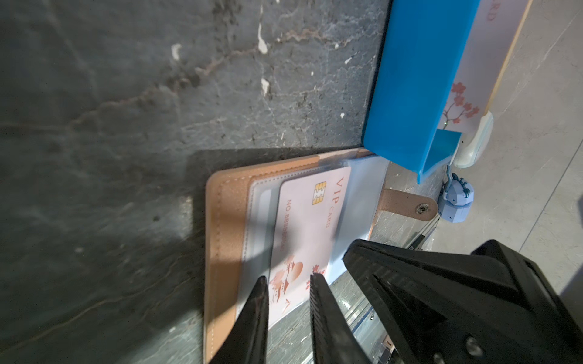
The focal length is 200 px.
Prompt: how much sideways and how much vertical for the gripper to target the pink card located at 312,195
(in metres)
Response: 0.011 right / 0.034 up

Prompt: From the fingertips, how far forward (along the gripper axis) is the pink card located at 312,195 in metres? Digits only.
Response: 0.024

